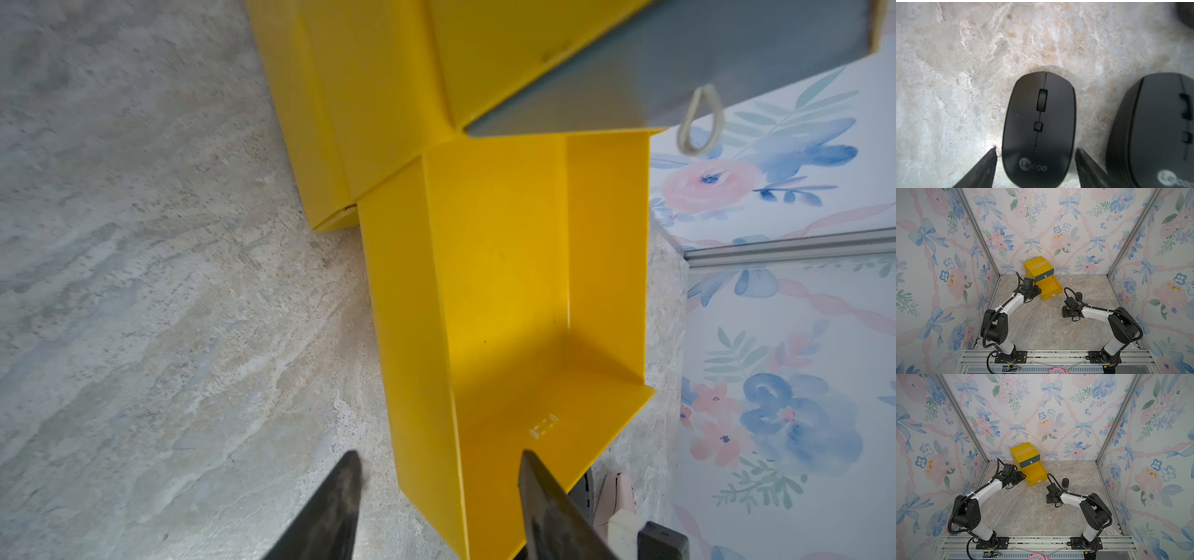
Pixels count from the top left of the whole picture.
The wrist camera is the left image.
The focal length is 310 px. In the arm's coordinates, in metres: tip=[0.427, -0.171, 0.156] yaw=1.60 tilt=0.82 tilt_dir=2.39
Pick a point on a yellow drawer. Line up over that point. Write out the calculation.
Yellow drawer: at (505, 290)
Going straight down, the gripper lands at: (316, 380)
Offset right in the image ≈ 0.108 m
Offset up in the image ≈ 0.055 m
Image right, in the arm's axes = (cos(yaw), sin(yaw)) = (cos(1.60), sin(1.60)) = (-0.029, 1.000)
Image up, in the arm's axes = (-sin(yaw), cos(yaw)) = (-1.000, -0.029)
Move = offset right · image right + offset up · image up = 0.108 · (-0.029, 1.000) + 0.055 · (-1.000, -0.029) = (-0.058, 0.106) m
Target = tip + move = (0.427, -0.171) + (-0.058, 0.106) = (0.369, -0.065) m
Length of the move = √((-0.058)² + 0.106²) = 0.121 m
Lined up before the move (within 0.02 m)? 0.121 ≥ 0.02, so no
